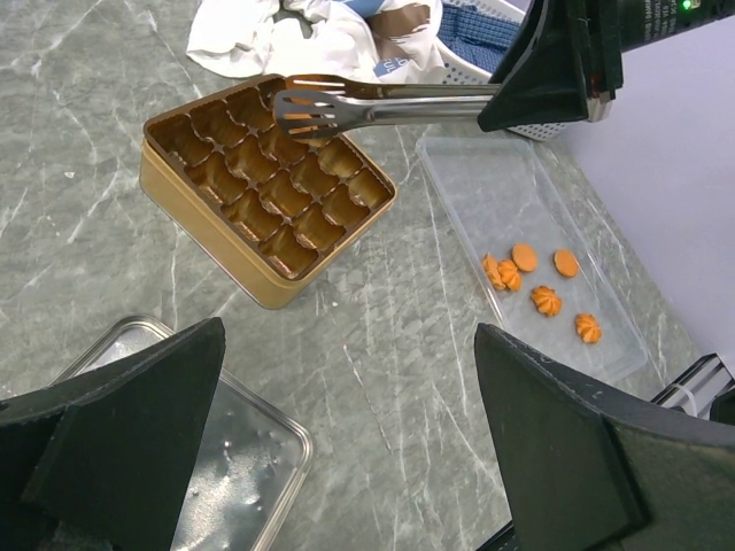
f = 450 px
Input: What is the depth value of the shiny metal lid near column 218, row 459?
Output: About 33.5 centimeters.
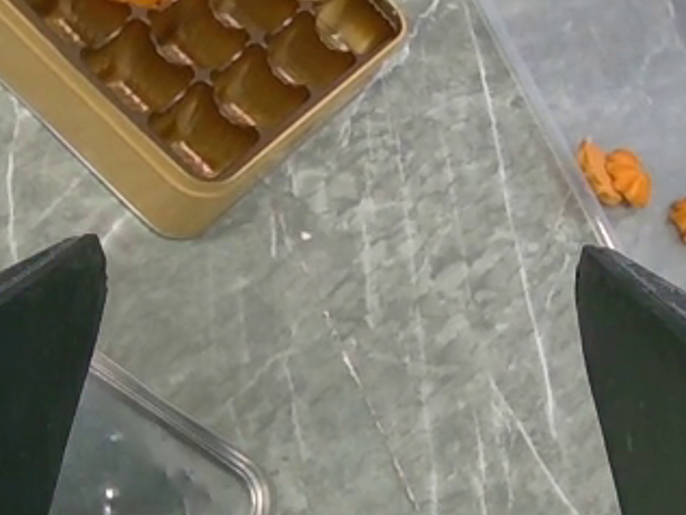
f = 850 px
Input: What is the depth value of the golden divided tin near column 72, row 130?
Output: About 40.5 centimeters.
